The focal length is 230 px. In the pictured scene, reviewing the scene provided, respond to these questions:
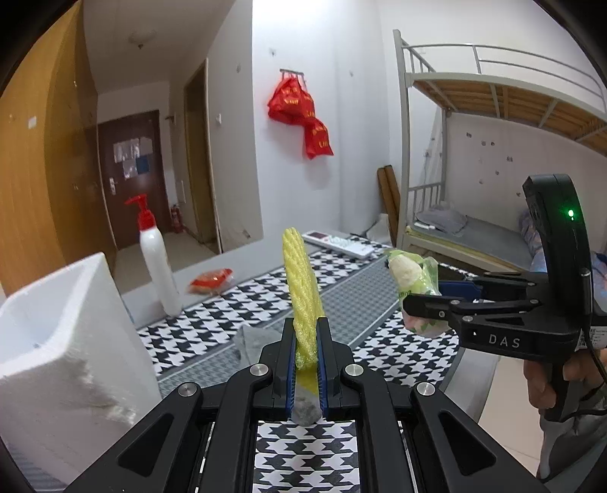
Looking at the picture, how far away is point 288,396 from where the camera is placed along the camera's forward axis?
0.217 feet

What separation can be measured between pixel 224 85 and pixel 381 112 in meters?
1.516

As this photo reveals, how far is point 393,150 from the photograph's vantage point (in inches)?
84.67

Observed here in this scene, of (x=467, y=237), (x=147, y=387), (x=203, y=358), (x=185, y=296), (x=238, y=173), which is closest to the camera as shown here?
(x=147, y=387)

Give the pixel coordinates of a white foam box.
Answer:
(56,333)

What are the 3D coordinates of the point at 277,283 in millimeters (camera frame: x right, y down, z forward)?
(-51, 36, 420)

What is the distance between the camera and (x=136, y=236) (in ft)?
9.629

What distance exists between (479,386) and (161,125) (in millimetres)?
4107

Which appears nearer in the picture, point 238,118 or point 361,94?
point 238,118

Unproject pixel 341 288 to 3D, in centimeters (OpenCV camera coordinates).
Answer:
(6.2, 4.2, 39.9)

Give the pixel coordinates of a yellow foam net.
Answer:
(301, 273)

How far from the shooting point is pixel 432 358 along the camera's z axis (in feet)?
0.788

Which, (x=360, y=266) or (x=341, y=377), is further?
(x=360, y=266)

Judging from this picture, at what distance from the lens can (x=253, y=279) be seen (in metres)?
0.436

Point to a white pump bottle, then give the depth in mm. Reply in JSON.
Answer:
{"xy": [158, 262], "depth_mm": 294}

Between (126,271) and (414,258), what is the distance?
9.599 feet

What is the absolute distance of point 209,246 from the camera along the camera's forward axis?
2.625 m

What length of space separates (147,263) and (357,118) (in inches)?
79.79

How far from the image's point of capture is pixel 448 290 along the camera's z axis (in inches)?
7.14

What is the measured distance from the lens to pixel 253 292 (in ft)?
1.304
